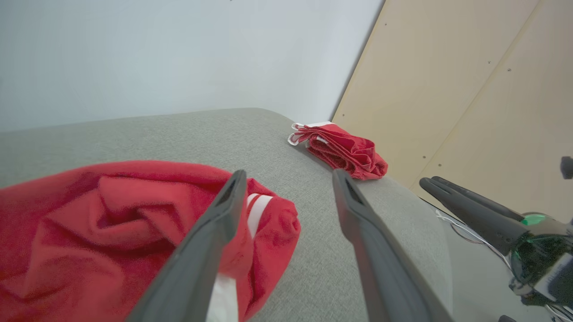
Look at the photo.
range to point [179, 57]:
18 inches
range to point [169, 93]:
19 inches
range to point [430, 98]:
35 inches
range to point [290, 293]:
6 inches
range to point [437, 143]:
36 inches
